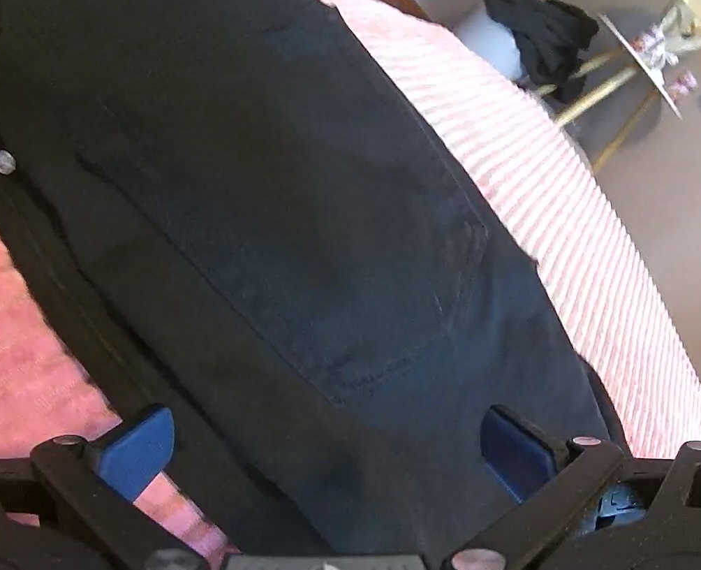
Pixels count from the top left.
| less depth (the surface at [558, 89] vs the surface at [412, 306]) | The surface at [412, 306]. |
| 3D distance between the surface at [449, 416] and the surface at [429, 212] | 103 mm. |
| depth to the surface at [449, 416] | 225 mm. |
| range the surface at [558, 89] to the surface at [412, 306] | 1581 mm. |
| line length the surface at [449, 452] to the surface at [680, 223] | 1663 mm. |
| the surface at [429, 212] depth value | 263 mm. |
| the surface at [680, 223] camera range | 1475 mm. |
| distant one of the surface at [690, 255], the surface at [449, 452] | The surface at [690, 255]. |
